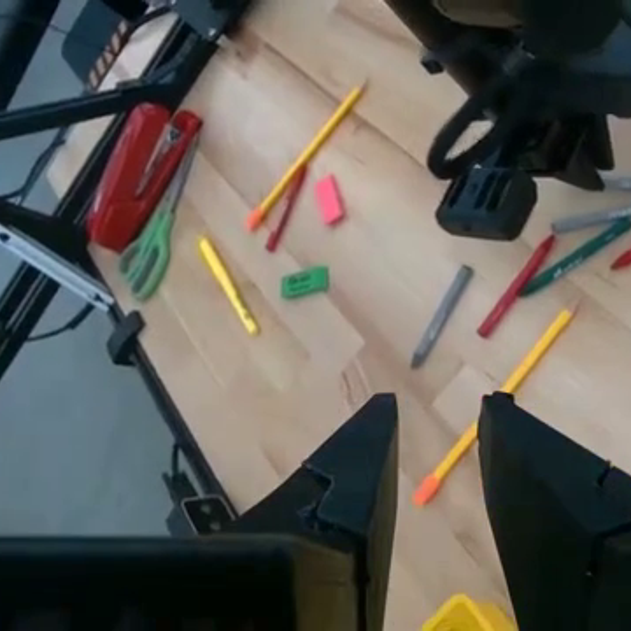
**Would turning the camera right swing it away from or toward the lone grey crayon seen at (444, 316)?
A) toward
B) away from**
A

**To slide the orange pencil seen at (537, 354) toward the centre of the photo, which side of it should you push on, left or right?
A) right
B) left**
A

**Which image half, right or left, should the arm drop a lid in so it is on the other side from the lone grey crayon seen at (444, 316)?
A) right
B) left**
B

